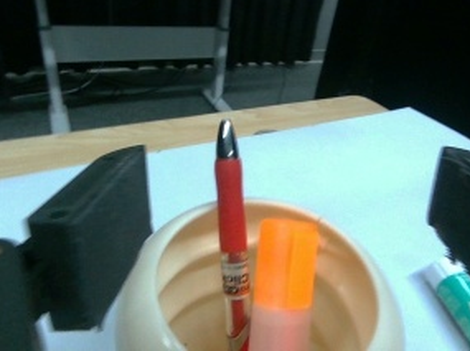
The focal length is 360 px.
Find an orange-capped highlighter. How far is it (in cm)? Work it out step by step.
Pixel: (287, 248)
Edges: (254, 283), (312, 288)
Size in the image = √((312 - 254)² + (288 - 283)²) = 58 px
Physical size ≈ 2.3 cm
Distance from the camera = focal length · physical size / size in the image = 360 · 2.3 / 58 = 14.3 cm
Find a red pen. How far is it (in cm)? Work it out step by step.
Pixel: (230, 167)
Edges: (220, 235), (247, 233)
Size in the image = √((247 - 220)² + (235 - 233)²) = 27 px
Physical size ≈ 1.1 cm
Distance from the camera = focal length · physical size / size in the image = 360 · 1.1 / 27 = 14.7 cm
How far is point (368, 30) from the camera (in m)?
1.29
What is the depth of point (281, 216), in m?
0.16
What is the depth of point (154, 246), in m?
0.13
